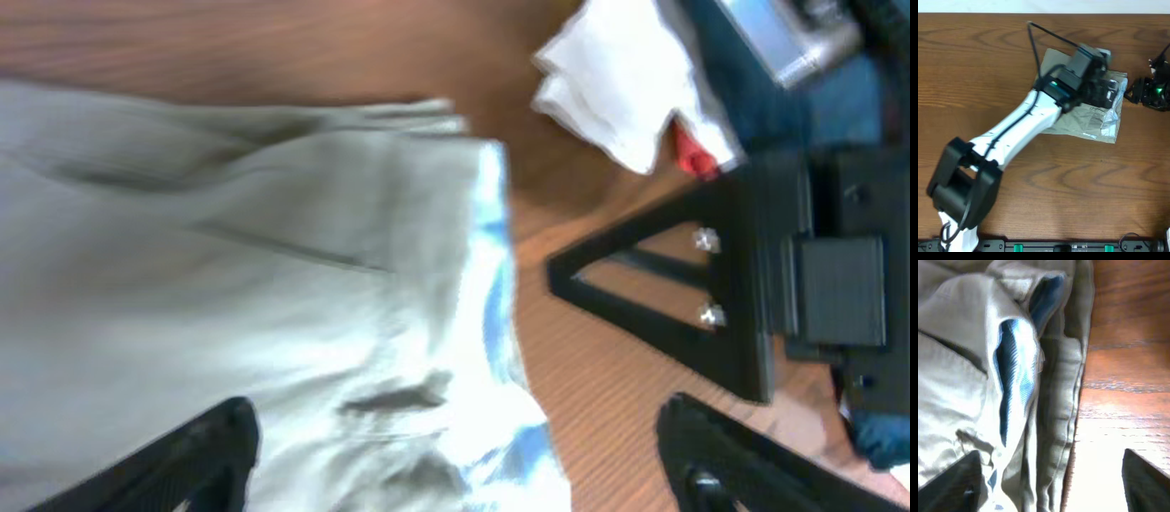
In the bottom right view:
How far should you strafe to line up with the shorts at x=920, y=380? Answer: Left 0.124 meters.
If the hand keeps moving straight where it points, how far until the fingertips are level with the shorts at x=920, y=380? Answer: 0.124 meters.
